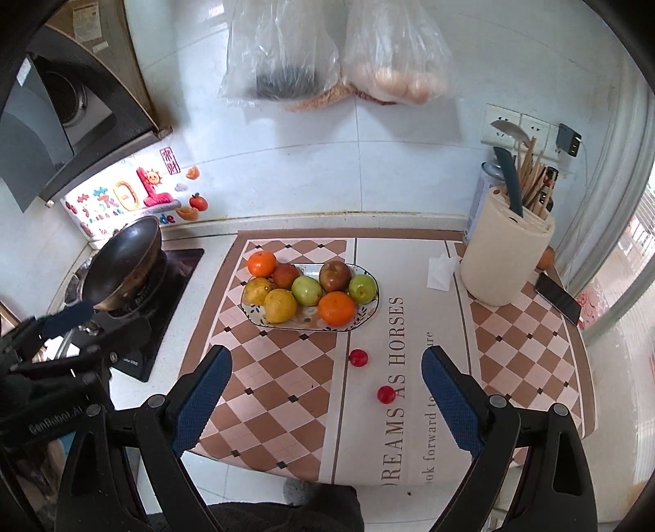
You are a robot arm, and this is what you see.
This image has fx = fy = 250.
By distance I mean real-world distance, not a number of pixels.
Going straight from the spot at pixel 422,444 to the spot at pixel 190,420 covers 14.8 inches.
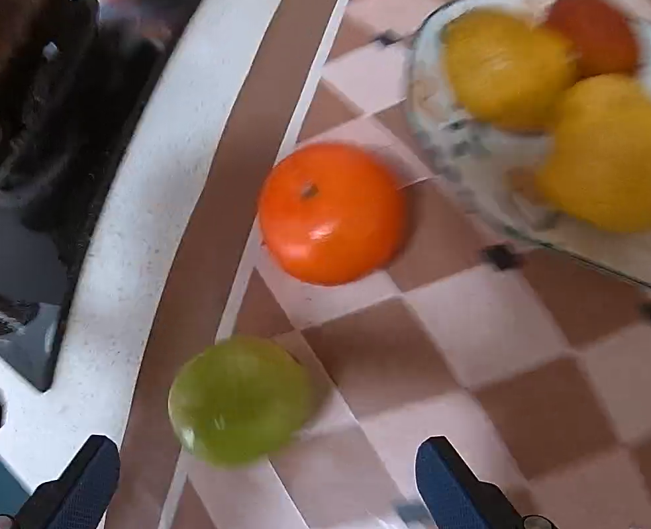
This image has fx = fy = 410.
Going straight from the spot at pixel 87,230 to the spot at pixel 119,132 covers 3.0 inches.
